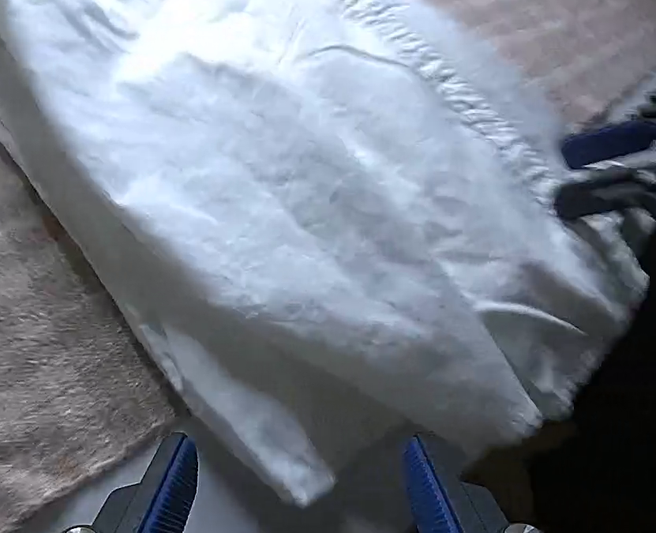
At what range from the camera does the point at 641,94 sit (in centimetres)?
36.8

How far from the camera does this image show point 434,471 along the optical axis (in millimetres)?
93

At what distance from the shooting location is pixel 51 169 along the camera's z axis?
0.172m

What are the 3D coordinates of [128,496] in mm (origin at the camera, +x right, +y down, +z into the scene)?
(-39, 45, 83)

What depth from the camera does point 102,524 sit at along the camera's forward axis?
7.2 centimetres

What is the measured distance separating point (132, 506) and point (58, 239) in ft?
0.460

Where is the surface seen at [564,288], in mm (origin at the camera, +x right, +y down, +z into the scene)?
(104, 8, 196)

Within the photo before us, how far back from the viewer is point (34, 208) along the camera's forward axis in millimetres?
184

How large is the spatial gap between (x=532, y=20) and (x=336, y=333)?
36.0 cm

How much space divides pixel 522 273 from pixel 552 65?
0.234m

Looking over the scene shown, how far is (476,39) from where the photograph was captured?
314 millimetres

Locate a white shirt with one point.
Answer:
[230, 111]

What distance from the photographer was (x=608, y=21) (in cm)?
41.8

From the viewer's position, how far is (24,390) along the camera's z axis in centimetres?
15.6

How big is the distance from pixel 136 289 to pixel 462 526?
13.0cm
